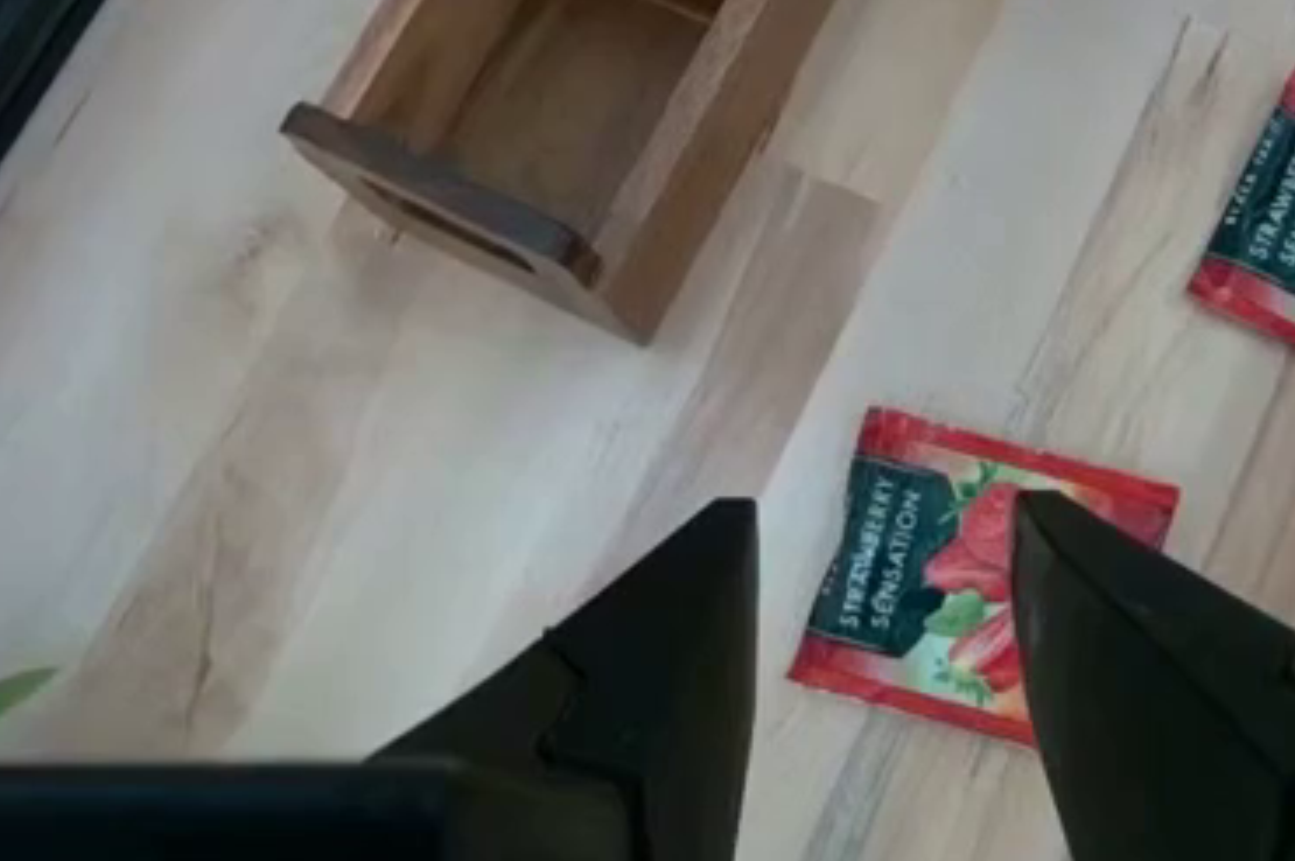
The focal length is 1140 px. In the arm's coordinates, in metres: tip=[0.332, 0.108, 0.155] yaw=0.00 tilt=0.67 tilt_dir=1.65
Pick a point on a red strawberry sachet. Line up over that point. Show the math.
Red strawberry sachet: pixel (974, 572)
Where the gripper would land: (877, 652)
Gap right in the image ≈ 0.022 m
Gap up in the image ≈ 0.018 m
Image right, in the arm's axes = (cos(yaw), sin(yaw)) = (cos(0.00), sin(0.00)) = (1.000, 0.000)
Image up, in the arm's axes = (-sin(yaw), cos(yaw)) = (0.000, 1.000)
Move = gap right × image right + gap up × image up = 0.022 × (1.000, 0.000) + 0.018 × (0.000, 1.000) = (0.022, 0.018) m
New position = tip + move = (0.332, 0.108) + (0.022, 0.018) = (0.354, 0.126) m
Length of the move = √(0.022² + 0.018²) = 0.028 m
Lined up to begin with (within 0.02 m)? 0.028 ≥ 0.02, so no
